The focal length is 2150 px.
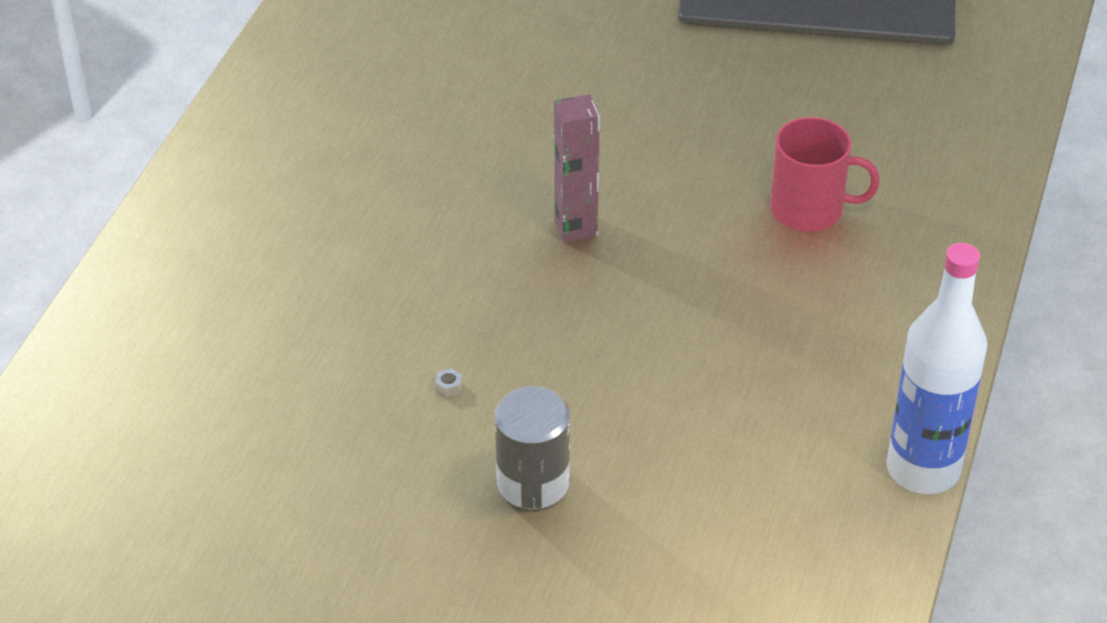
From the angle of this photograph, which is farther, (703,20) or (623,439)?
(703,20)

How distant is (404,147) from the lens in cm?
254.5

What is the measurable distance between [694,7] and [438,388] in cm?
70.7

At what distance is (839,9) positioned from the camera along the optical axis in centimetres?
270.8

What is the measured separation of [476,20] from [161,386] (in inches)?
27.50

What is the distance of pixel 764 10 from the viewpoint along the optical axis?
2.706 metres

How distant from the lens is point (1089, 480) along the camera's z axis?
311.2 cm

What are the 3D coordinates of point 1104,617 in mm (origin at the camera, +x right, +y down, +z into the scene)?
(753, 418, 2943)

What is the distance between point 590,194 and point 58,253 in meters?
1.346

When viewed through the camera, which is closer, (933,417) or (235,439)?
(933,417)

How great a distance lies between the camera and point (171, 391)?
227.5 cm

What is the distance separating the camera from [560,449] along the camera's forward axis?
2112 millimetres

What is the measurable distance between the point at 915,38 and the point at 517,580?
37.87 inches

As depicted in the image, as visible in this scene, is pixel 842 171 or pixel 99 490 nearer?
pixel 99 490

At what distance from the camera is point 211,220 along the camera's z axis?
245.9 cm

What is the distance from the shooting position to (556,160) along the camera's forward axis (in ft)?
7.801

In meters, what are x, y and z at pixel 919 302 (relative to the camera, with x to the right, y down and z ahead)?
(0.402, -0.010, 2.364)

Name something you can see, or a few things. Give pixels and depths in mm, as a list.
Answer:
- nut (448, 377): 2280 mm
- mug (814, 174): 2381 mm
